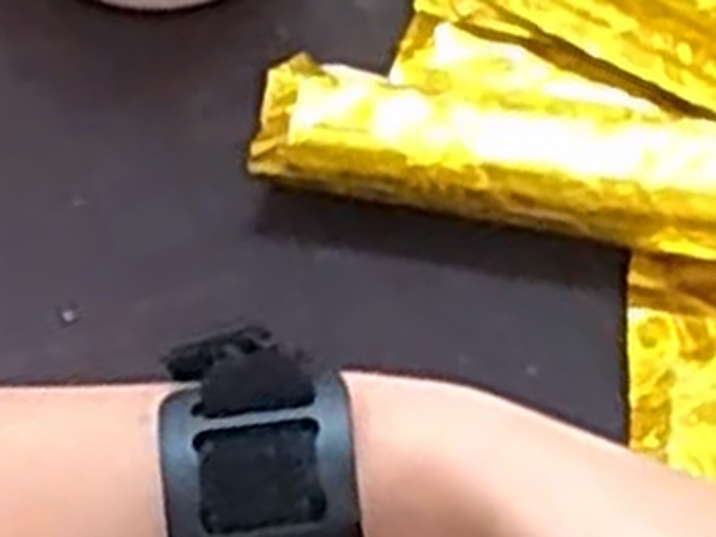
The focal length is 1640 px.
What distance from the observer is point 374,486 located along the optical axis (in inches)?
12.18

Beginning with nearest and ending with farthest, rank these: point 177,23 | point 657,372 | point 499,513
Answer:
point 499,513 → point 657,372 → point 177,23

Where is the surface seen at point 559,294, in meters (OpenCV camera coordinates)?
(0.053, 0.007, 0.433)

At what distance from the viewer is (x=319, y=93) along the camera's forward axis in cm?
43.0

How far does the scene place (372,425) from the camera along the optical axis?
31.2 cm

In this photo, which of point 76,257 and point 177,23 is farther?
point 177,23

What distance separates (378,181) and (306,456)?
5.27 inches

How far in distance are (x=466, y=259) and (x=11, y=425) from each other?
0.15 meters

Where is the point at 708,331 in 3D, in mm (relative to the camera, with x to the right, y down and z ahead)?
(89, 16, 414)

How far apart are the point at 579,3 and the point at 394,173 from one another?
0.284 ft

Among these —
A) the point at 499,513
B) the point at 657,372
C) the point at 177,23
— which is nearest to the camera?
the point at 499,513

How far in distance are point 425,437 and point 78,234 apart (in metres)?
0.16

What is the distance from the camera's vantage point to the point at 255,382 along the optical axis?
31.4 centimetres

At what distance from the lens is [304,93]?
42.9cm

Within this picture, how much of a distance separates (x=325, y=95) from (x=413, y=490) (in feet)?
0.50

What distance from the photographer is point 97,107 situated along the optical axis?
46.8 cm

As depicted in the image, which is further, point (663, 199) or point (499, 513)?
point (663, 199)

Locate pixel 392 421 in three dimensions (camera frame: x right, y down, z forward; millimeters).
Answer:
(7, 29, 313)

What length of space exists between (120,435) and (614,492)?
0.09 meters

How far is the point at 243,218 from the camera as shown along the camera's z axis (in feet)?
1.45

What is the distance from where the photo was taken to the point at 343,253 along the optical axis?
437 millimetres

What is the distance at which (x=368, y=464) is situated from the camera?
1.017 ft

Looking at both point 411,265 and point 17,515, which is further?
point 411,265
